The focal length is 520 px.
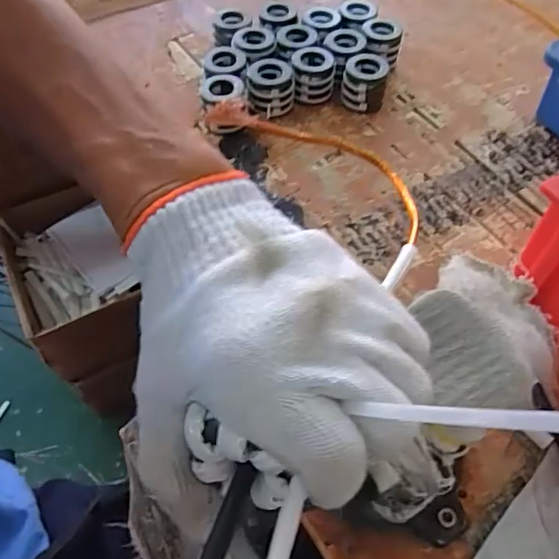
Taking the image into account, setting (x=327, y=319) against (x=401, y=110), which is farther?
(x=401, y=110)

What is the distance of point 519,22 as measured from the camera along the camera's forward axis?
0.720 metres

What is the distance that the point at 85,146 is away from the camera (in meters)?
0.231

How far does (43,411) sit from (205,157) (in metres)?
1.174

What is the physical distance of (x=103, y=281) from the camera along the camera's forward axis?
105.5 centimetres

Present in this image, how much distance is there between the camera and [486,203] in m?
0.513

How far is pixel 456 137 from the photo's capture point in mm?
573

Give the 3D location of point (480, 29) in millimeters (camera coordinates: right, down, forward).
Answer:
(269, -336, 702)

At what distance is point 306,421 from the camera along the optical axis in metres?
0.177

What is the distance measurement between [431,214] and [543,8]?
438mm

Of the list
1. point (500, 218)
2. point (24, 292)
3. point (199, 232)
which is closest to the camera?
point (199, 232)

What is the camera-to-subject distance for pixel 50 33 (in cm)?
23.7

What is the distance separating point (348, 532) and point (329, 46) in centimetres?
50.3

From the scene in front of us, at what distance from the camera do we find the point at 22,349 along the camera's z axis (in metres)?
1.331

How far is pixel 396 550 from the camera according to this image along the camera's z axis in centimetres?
33.2

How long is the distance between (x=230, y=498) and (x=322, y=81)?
1.586ft

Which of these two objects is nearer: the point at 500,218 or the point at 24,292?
the point at 500,218

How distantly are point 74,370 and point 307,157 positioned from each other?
28.13 inches

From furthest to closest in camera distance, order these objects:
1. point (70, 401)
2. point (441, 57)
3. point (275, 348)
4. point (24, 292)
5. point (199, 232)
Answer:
point (70, 401), point (24, 292), point (441, 57), point (199, 232), point (275, 348)

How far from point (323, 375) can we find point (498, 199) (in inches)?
15.99

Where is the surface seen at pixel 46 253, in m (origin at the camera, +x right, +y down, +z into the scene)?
(-0.482, -0.054, 1.086)

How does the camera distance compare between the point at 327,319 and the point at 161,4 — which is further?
the point at 161,4

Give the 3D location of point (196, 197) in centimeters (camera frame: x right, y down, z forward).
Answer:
(-3.7, -3.6, 23.0)
